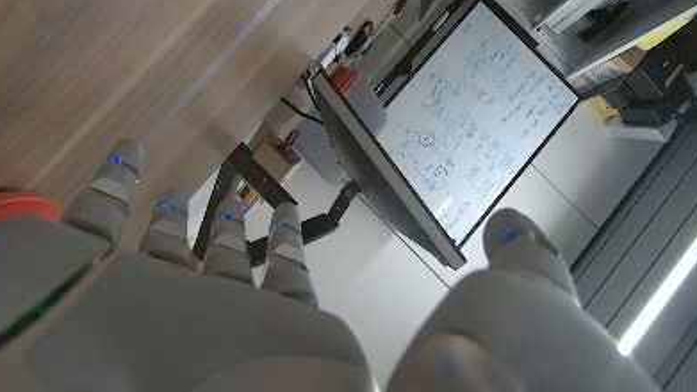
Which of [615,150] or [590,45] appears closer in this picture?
[590,45]

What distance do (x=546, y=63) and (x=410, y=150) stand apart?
80.3cm

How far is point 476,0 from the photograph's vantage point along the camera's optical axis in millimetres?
2035

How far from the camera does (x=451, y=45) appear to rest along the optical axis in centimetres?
202.9

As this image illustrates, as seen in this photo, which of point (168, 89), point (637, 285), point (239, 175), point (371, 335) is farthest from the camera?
point (371, 335)

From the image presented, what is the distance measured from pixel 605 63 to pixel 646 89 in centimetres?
23.4

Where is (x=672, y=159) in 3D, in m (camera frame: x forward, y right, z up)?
(2.340, 1.764, 0.191)

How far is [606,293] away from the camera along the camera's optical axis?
6.829 ft

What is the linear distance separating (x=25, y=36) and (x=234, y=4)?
0.16 m

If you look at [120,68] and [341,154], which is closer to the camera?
[120,68]

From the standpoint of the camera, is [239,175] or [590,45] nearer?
[239,175]

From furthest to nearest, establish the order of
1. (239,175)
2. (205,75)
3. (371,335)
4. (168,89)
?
(371,335) > (239,175) > (205,75) > (168,89)

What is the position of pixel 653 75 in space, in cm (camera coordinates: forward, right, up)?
(201.0, 144.0, 53.5)

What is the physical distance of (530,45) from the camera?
6.804 ft

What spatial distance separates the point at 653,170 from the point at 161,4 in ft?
9.24

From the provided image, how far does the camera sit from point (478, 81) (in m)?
2.05

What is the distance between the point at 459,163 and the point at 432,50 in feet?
1.79

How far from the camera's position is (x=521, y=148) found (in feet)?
6.88

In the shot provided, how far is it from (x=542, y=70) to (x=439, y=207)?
830 mm

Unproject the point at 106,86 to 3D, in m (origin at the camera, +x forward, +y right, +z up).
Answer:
(0.232, -0.152, 0.063)

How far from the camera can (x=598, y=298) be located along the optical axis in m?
2.10

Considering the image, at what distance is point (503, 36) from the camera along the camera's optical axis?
6.750ft

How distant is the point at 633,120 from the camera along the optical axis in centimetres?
214.4
